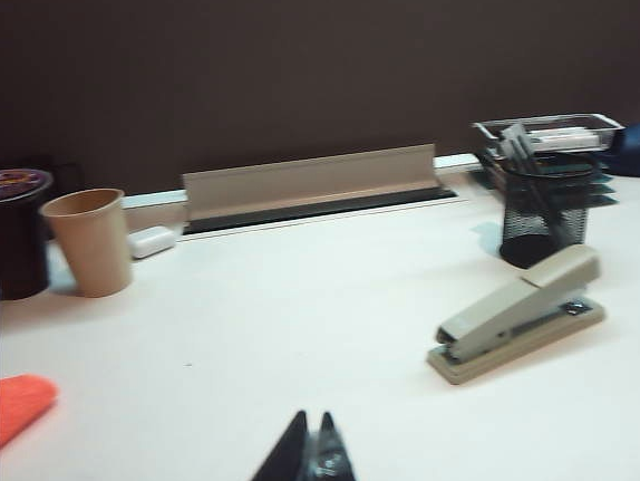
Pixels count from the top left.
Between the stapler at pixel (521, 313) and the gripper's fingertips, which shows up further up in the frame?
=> In the frame, the stapler at pixel (521, 313) appears further up.
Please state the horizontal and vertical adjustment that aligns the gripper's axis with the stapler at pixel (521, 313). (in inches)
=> Move 5.0 inches right and 6.3 inches down.
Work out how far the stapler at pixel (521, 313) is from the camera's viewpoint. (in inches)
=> Around 15.0 inches.
